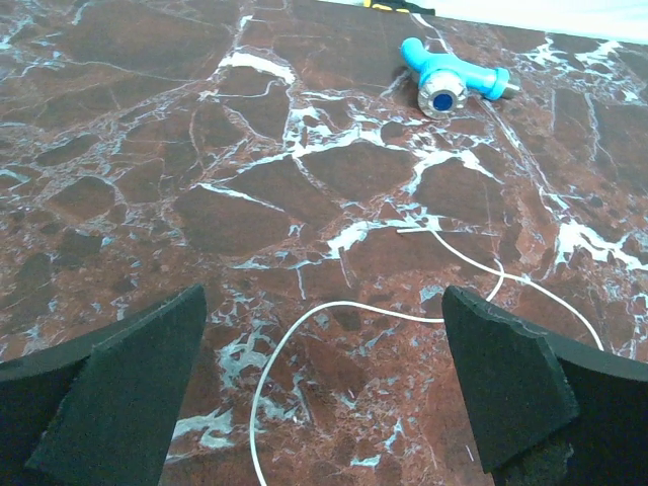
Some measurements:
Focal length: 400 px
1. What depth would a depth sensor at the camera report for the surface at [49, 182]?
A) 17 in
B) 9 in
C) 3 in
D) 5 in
B
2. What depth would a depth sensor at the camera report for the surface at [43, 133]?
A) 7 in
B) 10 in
B
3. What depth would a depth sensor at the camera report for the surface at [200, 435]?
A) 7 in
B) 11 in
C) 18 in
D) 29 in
A
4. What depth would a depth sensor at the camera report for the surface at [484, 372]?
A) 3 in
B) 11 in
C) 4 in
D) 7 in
C
